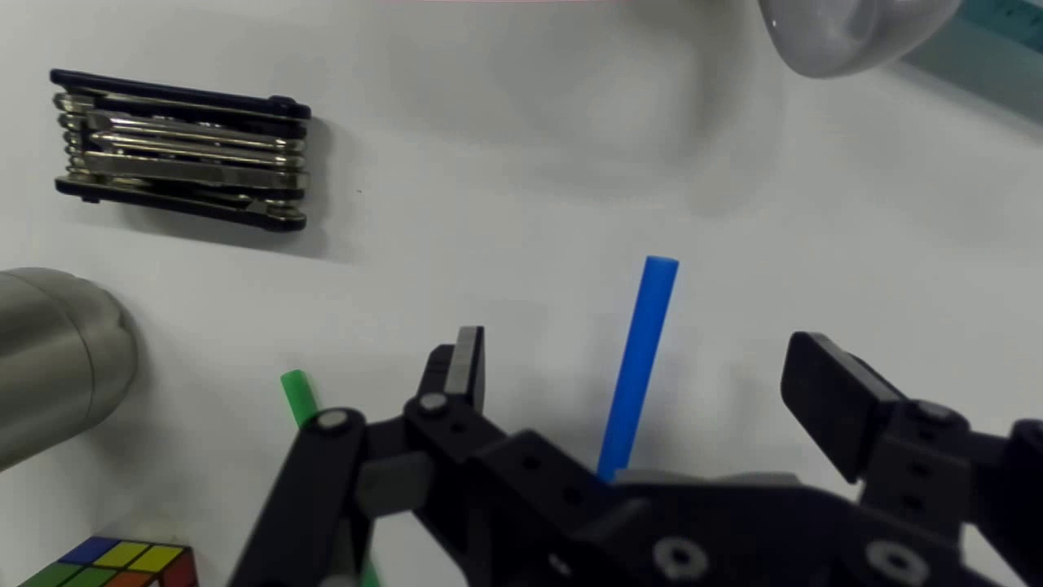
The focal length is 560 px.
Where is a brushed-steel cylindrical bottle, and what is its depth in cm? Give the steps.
Location: (56, 358)
Edge pixels: (72, 275), (72, 437)
Size in the image = 437 - 275 = 162 px
Real size ~ 6.3 cm
Distance = focal length * real size / size in the image = 560 * 6.3 / 162 = 21.8 cm
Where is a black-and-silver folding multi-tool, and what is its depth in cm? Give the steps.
Location: (183, 151)
Edge pixels: (63, 137), (305, 167)
Size in the image = sqrt((305 - 63)**2 + (167 - 137)**2) = 244 px
Real size ~ 8.4 cm
Distance = focal length * real size / size in the image = 560 * 8.4 / 244 = 19.3 cm
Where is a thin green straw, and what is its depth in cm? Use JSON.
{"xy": [301, 398], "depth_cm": 22.4}
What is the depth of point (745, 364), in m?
0.198
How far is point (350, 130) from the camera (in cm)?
20.3
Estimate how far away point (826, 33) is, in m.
0.123
